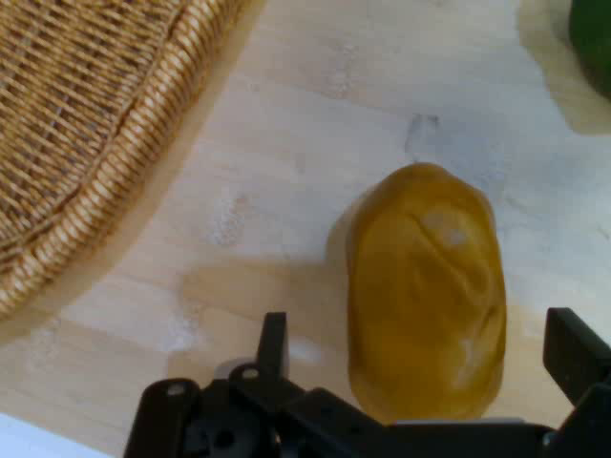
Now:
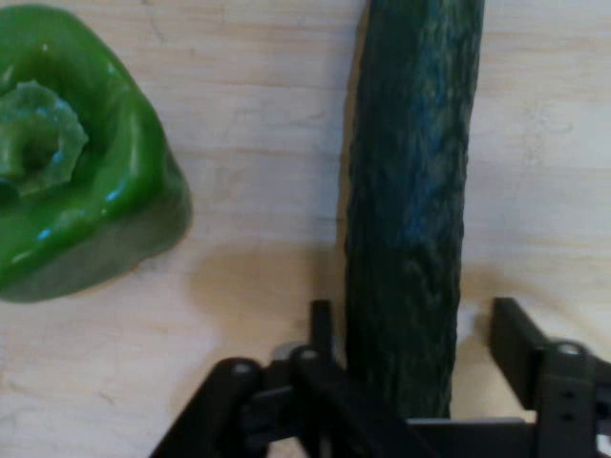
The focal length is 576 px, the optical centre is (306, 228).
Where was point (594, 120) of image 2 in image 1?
out of view
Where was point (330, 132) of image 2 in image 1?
out of view
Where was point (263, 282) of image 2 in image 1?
out of view
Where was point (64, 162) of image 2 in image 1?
out of view
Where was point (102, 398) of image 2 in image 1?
[595, 231]
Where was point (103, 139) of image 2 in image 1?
out of view
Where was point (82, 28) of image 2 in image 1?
out of view
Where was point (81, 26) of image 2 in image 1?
out of view
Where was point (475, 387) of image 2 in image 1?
out of view
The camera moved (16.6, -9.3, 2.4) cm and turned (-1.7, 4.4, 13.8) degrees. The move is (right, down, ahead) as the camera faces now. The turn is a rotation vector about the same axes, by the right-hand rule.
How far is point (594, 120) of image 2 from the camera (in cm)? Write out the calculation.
In image 1: out of view, so can't triangulate
Depth ≈ 21.3 cm
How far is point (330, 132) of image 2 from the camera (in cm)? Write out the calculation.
In image 1: out of view, so can't triangulate
Depth ≈ 21.6 cm
